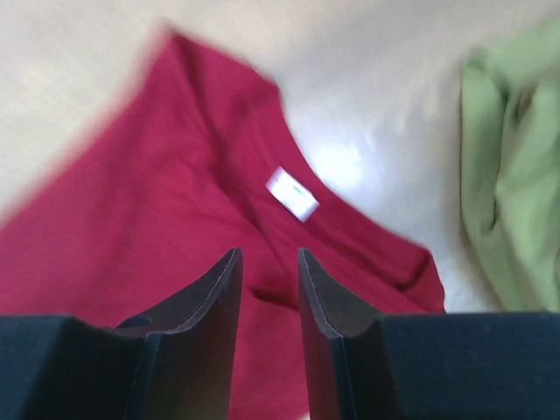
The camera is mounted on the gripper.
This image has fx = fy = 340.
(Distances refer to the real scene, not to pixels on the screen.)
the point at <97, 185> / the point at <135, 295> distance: 7.9 cm.
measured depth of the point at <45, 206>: 23.5 cm.
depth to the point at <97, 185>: 23.2 cm.
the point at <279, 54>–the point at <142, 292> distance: 18.4 cm.
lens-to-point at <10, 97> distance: 24.3 cm.
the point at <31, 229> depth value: 23.3 cm.
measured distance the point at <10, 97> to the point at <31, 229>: 9.7 cm.
